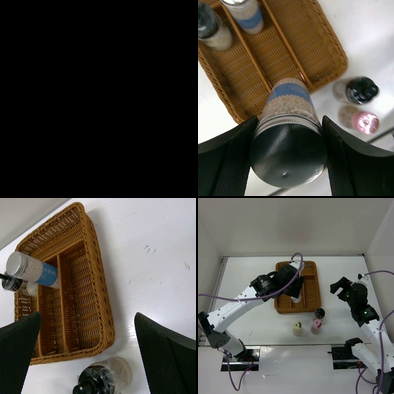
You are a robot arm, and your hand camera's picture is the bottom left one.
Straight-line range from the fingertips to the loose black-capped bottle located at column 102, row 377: 14.7 centimeters.
